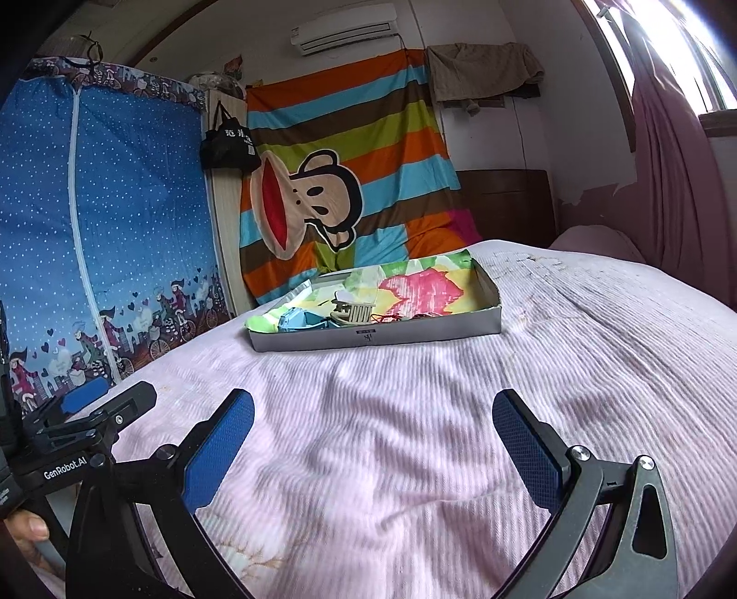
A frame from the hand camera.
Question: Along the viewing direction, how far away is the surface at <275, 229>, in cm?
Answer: I'd say 146.3 cm.

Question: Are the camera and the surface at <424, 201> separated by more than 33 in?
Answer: Yep.

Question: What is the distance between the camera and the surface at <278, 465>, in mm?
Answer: It's about 202 mm away.

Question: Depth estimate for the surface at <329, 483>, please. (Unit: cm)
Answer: Around 17.8 cm.

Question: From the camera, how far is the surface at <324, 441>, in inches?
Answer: Its depth is about 8.6 in.

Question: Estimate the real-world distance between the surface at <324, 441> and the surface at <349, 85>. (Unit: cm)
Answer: About 202.1 cm, straight-line.

